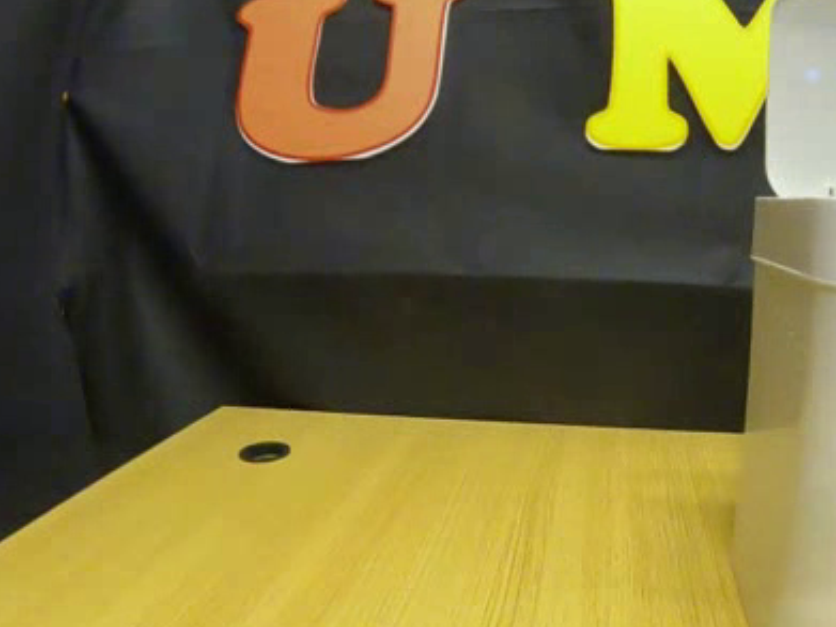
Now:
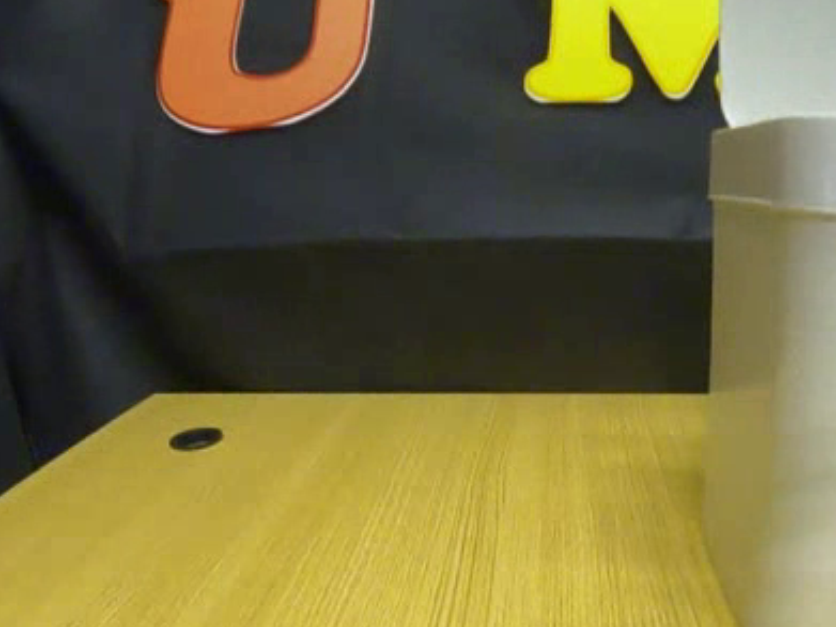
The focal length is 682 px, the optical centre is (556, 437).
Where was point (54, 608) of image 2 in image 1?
[128, 602]
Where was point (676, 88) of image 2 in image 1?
[729, 140]
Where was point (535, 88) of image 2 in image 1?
[596, 135]
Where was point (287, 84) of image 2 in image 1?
[362, 119]
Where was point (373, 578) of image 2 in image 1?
[430, 590]
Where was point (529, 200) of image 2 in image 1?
[588, 242]
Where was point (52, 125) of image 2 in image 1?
[130, 143]
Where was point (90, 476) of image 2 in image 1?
[161, 481]
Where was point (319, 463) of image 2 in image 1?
[381, 482]
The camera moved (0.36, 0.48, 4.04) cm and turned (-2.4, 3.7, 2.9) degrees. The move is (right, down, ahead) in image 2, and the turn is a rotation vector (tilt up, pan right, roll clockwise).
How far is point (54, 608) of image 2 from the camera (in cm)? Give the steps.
Match in image 1: (128, 602)
Lens distortion: too large to triangulate
Estimated depth: about 30.3 cm
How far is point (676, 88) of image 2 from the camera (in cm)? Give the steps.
Match in image 1: (729, 140)
Lens distortion: too large to triangulate
Estimated depth: about 59.5 cm
